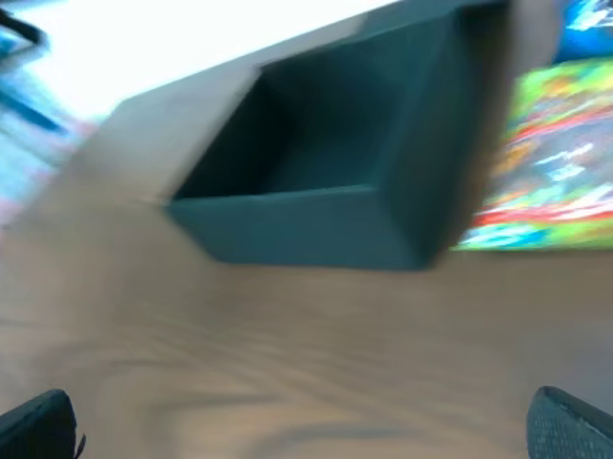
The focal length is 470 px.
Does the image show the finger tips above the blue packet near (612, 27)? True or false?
False
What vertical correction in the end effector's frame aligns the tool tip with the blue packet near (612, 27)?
Up: 0.082 m
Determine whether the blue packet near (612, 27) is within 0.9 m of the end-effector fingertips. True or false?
True
